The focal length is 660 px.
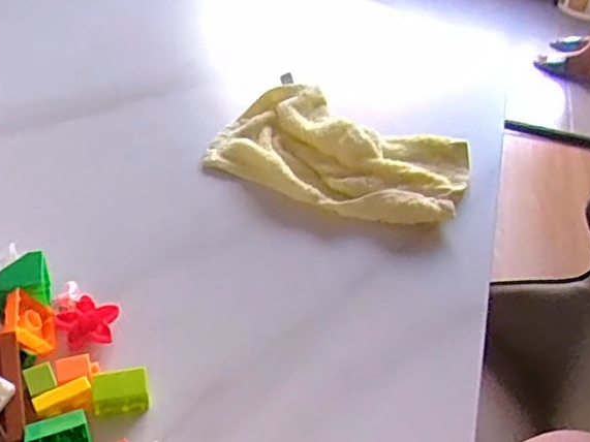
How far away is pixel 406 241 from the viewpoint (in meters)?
0.515

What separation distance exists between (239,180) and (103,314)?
18.0 centimetres

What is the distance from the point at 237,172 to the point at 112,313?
0.184 meters

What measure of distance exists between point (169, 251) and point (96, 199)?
0.098 m

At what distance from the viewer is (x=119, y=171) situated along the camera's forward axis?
56.6cm

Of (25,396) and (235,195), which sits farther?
(235,195)

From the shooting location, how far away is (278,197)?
21.34 inches

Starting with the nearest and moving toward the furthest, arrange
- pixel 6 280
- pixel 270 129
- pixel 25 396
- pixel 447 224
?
pixel 25 396 < pixel 6 280 < pixel 447 224 < pixel 270 129

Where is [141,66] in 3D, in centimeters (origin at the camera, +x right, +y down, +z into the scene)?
(-16.4, -16.4, 69.7)

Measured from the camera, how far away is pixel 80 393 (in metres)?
0.375

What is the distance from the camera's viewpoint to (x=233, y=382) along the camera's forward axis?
40.9cm

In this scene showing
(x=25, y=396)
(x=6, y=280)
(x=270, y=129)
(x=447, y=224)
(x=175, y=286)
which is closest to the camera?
(x=25, y=396)

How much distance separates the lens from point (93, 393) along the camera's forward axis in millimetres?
377

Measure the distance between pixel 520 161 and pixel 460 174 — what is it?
1.943 meters

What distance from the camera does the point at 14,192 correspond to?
1.825 ft

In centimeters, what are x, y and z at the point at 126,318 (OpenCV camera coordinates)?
(-11.3, 6.5, 43.8)

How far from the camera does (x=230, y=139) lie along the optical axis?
1.933 feet

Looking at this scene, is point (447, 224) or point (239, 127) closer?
point (447, 224)

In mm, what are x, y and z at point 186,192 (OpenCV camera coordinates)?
(-90, -23, 542)

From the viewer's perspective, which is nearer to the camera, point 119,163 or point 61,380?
point 61,380

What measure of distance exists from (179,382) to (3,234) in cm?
21.5

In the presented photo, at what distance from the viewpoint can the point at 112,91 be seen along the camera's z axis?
656mm

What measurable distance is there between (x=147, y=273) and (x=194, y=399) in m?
0.115
